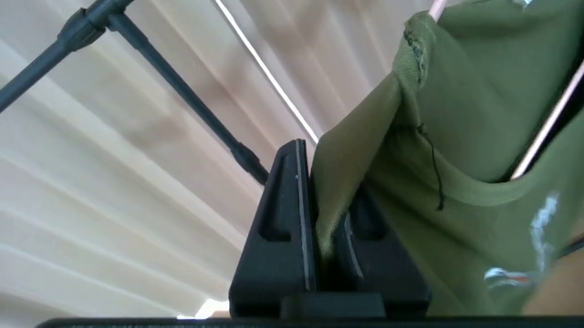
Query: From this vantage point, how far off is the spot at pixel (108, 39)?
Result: It's about 64.5 centimeters away.
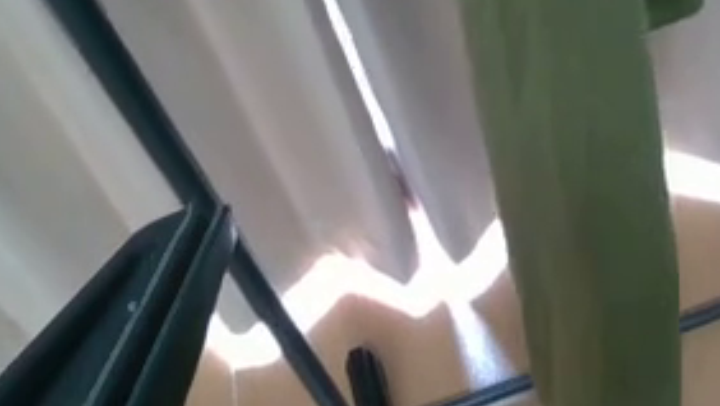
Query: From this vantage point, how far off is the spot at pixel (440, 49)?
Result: It's about 82.6 centimeters away.
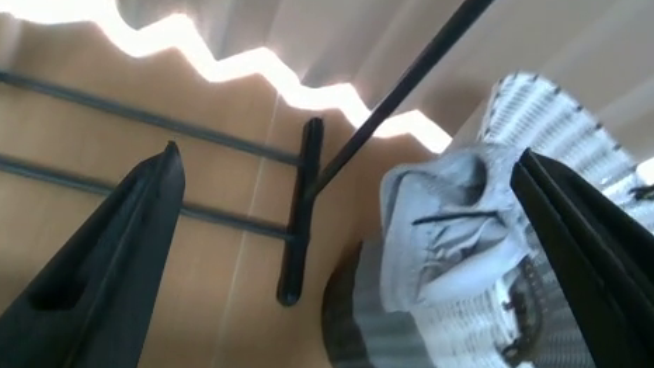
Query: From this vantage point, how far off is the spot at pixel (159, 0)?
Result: It's about 88.4 centimeters away.
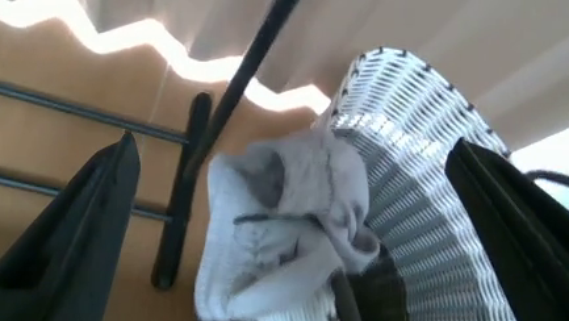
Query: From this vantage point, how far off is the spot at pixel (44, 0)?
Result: It's about 78.3 centimeters away.
